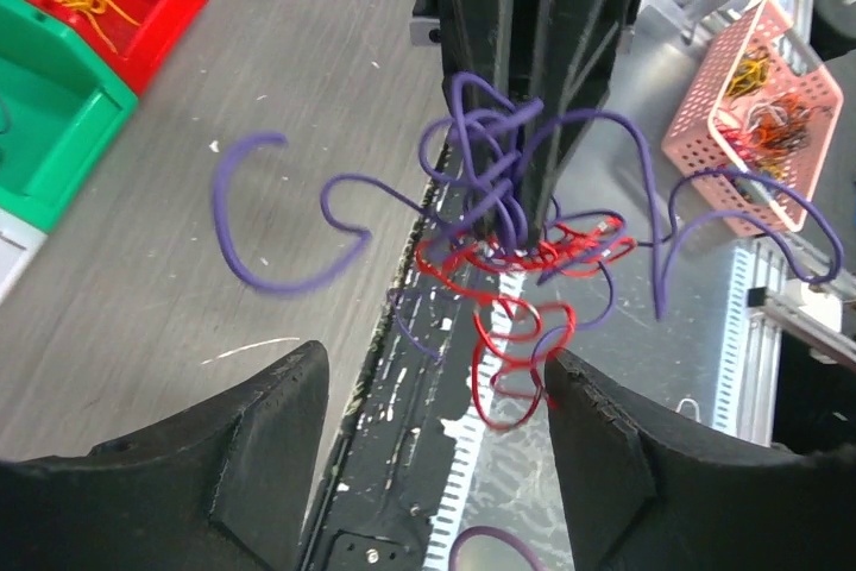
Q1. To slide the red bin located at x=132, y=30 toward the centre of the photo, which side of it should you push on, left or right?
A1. left

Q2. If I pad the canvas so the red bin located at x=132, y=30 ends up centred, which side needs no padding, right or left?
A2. right

